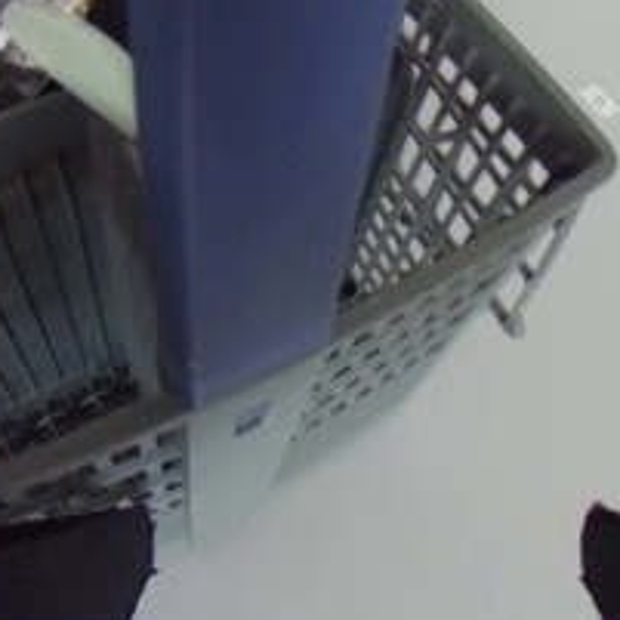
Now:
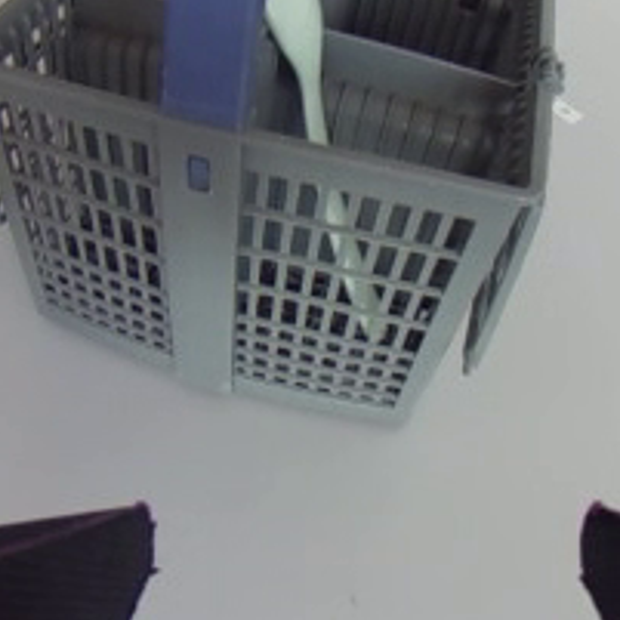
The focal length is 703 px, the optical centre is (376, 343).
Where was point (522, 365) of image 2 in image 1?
[478, 435]
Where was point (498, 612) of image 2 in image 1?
out of view
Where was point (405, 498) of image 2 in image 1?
[294, 591]
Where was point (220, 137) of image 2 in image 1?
moved
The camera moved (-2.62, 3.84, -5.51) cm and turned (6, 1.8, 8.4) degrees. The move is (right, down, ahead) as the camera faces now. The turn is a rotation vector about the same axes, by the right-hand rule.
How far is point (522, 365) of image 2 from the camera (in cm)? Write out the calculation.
Match in image 1: (478, 435)
Lens distortion: small
Without the rotation = (478, 435) rotated by (-6, -1.8, -8.4) degrees = (475, 496)
Disparity in y = 496 − 365 = 131 px
Pixels from centre = 496 − 343 = 153 px
Depth = (focal length × move down − pixels from centre × move ahead) ÷ disparity = (703 × 3.84 − 153 × (-5.51)) ÷ 131 = (2699.52 − (-843.03)) ÷ 131 = 3542.55 ÷ 131 = 27.0 cm
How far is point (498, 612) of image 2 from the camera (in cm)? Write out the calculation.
Match in image 1: out of view, so can't triangulate
Estimated depth ≈ 21.4 cm
